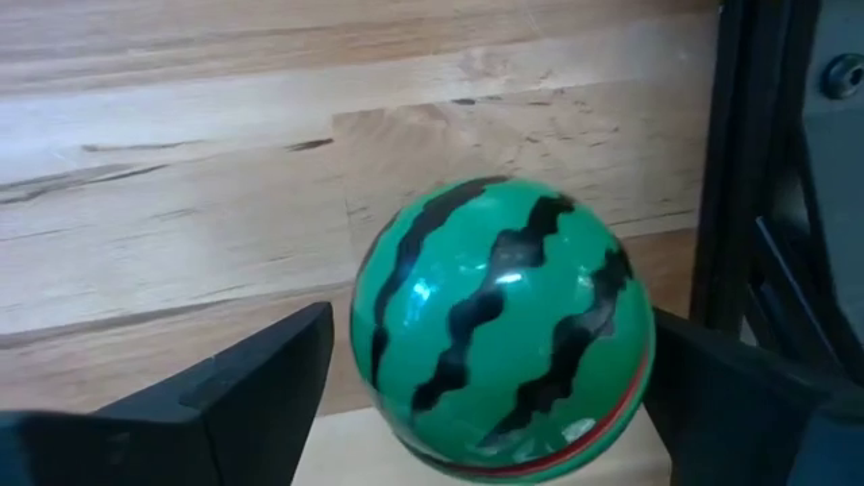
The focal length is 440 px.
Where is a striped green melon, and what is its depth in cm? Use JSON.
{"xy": [502, 321], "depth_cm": 6.7}
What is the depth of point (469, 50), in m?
0.108
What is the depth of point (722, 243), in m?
0.125
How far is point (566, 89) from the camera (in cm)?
11.5
